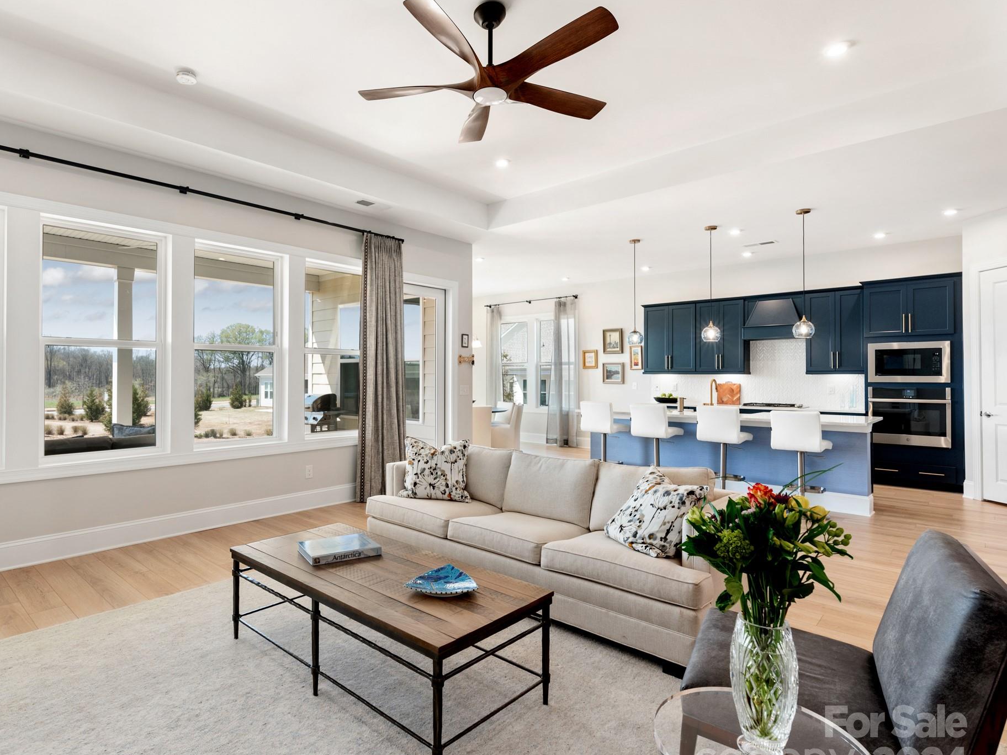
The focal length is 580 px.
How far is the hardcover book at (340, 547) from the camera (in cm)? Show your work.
Edge pixels: (301, 554), (379, 544)
Real size ≈ 35.8 cm
Size in the image = √((379 - 301)² + (554 - 544)²) = 79 px
Distance = focal length · real size / size in the image = 580 · 35.8 / 79 = 262.8 cm
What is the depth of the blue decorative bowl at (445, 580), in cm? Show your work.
Edge pixels: (404, 585), (477, 587)
Real size ≈ 28.4 cm
Size in the image = √((477 - 404)² + (587 - 585)²) = 73 px
Distance = focal length · real size / size in the image = 580 · 28.4 / 73 = 225.6 cm
